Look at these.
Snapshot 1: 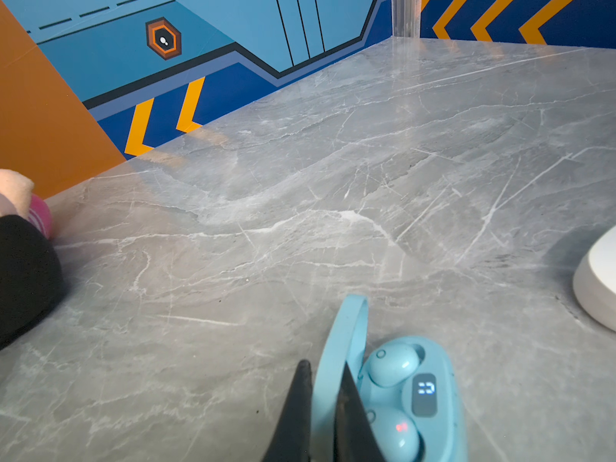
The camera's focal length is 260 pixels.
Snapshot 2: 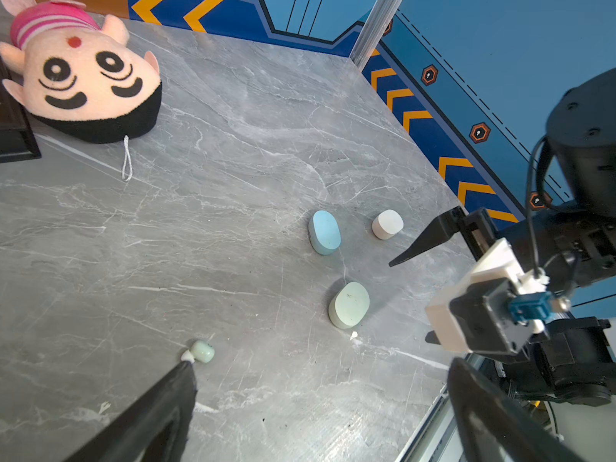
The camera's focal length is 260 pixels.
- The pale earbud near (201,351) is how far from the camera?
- about 24.6 centimetres
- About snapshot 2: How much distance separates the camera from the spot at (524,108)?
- about 53.3 centimetres
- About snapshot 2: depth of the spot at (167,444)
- about 8.0 centimetres
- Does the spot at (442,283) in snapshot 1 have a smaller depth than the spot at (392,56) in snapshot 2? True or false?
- true
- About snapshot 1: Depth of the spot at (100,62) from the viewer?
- about 35.8 centimetres
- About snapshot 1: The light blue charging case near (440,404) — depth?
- about 8.7 centimetres
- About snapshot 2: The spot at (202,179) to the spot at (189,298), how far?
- about 14.8 centimetres
